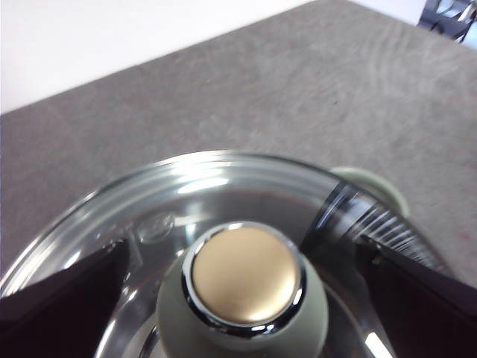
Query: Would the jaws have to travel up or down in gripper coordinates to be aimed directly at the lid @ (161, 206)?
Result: down
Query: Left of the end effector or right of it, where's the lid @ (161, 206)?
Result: left
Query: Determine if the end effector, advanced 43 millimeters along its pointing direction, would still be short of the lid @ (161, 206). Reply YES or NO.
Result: YES
